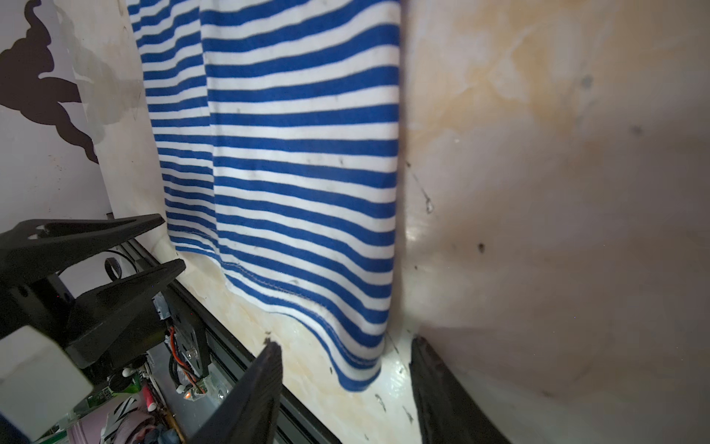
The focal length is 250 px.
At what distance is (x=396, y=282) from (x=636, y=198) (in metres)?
0.066

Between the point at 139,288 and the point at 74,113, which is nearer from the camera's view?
the point at 139,288

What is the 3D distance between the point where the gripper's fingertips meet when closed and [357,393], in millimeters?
49

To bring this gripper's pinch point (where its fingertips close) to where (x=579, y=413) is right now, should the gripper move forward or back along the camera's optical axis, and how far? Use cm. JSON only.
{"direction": "back", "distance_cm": 2.8}

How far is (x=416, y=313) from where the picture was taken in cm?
9.2

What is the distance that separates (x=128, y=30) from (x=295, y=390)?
0.290 meters

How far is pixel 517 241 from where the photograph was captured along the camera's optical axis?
67mm

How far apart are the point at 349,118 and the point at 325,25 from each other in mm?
29

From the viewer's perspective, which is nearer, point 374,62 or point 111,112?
point 374,62

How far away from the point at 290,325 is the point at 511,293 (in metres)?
0.122

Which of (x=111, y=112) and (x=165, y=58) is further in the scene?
(x=111, y=112)

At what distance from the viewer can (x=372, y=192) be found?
3.35 inches

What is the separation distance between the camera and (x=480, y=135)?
66 mm

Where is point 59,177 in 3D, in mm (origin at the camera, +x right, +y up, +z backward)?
(-505, 57, -437)

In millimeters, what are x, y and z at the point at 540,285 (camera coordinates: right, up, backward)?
(51, -18, -66)

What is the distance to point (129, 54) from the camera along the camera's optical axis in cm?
21.5

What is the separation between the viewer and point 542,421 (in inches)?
2.89

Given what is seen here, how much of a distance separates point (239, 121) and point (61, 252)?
14.5cm

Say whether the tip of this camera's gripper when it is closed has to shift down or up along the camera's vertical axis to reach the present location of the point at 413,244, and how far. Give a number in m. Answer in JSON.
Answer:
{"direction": "up", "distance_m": 0.040}

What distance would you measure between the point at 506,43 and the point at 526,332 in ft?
0.234

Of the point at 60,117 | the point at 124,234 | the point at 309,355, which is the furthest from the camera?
the point at 60,117

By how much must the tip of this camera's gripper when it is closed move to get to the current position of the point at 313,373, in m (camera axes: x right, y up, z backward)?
(-0.018, -0.039, -0.053)

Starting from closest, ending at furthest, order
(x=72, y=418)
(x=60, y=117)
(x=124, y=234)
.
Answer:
(x=124, y=234) → (x=60, y=117) → (x=72, y=418)

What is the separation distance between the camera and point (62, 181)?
1.446 ft

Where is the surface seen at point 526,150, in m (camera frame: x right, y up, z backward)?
(0.044, 0.014, -0.061)

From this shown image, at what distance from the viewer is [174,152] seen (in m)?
0.180

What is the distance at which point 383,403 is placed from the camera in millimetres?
115
